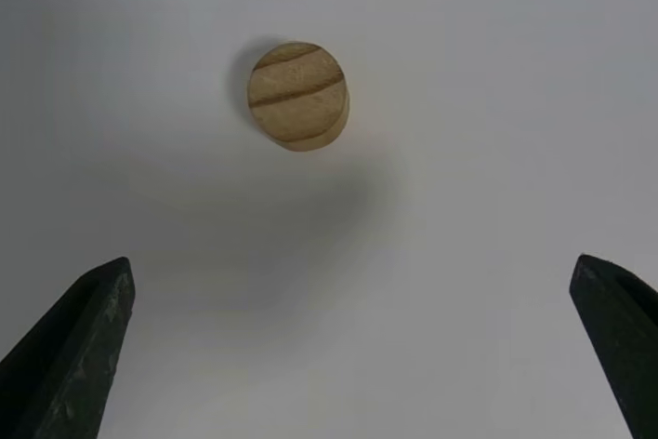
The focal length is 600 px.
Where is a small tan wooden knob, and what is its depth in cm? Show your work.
Position in the image: (296, 90)
Opposite edges: (275, 48), (323, 145)
Size in pixels = √((323 - 275)² + (145 - 48)²) = 108 px
Physical size ≈ 3.5 cm
Depth = focal length · physical size / size in pixels = 600 · 3.5 / 108 = 19.4 cm
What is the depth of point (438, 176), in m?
0.21
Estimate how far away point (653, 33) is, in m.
0.20
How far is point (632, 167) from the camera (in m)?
0.20
